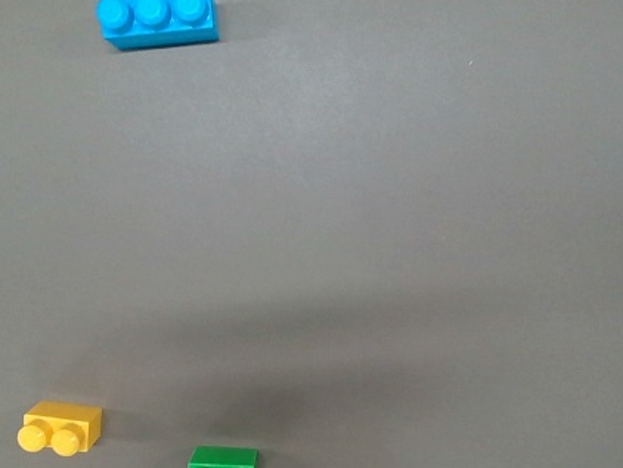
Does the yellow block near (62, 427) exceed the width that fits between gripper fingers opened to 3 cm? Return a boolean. True
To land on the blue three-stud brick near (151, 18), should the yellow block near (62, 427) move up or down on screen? up
